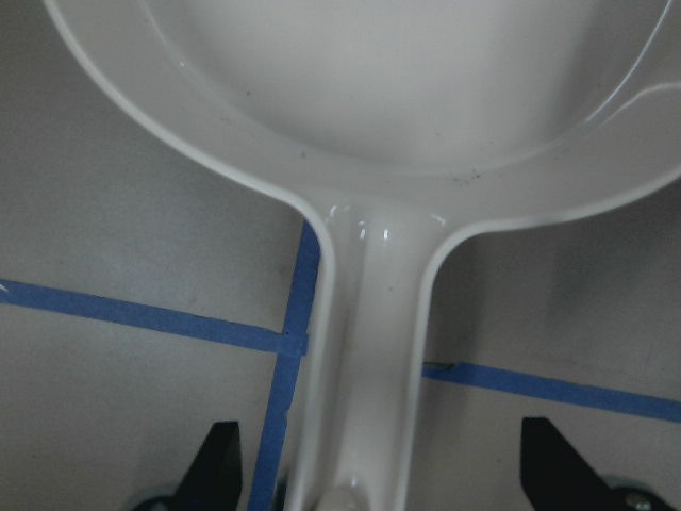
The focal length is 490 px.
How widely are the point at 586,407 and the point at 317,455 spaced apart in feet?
0.47

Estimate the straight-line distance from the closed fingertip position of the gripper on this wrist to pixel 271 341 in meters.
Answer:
0.07

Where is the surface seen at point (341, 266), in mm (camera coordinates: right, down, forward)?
(0, 2, 128)

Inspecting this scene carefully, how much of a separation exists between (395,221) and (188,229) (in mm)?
98

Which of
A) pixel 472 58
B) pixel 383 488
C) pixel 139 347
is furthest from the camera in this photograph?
pixel 139 347

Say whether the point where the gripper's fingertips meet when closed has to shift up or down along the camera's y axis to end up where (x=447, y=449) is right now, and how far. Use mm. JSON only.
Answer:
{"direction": "down", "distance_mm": 27}

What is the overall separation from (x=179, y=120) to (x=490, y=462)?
18.9 centimetres

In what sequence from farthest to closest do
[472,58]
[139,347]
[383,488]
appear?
[139,347] → [472,58] → [383,488]

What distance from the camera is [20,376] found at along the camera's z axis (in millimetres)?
206

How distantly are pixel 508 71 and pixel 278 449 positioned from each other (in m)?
0.18

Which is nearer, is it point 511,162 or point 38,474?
point 511,162

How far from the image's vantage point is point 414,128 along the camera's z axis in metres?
0.19

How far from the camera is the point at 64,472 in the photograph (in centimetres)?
21.5

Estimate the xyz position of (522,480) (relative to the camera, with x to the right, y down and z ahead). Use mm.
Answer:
(54, 67, 147)

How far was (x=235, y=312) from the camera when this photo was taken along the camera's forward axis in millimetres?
203

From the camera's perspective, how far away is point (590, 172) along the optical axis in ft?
0.50

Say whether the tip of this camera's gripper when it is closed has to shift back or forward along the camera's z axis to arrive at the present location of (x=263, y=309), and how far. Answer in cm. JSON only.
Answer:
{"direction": "forward", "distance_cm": 4.3}

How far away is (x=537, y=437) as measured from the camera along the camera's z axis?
13.5cm

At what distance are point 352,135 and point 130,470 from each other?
0.17 m

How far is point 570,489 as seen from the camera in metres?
0.12

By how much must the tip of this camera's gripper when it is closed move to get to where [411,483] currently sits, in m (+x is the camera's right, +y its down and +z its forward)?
(0.019, 0.043, 0.060)

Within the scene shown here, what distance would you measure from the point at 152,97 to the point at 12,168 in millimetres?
90

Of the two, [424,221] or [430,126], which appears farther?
[430,126]

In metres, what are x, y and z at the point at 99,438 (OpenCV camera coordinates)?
(-0.104, 0.078, 0.212)

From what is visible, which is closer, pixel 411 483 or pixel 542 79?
pixel 542 79

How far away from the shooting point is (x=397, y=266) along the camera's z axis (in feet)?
0.43

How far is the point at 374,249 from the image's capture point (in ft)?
0.43
